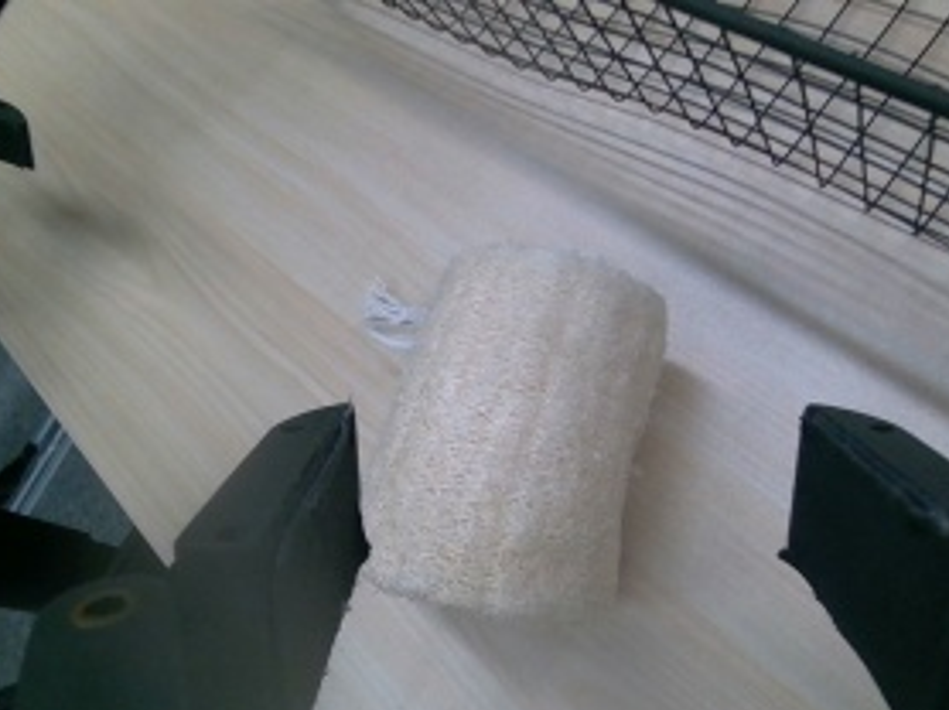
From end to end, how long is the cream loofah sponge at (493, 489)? 3.0 inches end to end.
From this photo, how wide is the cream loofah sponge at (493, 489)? 2.1 inches or so.
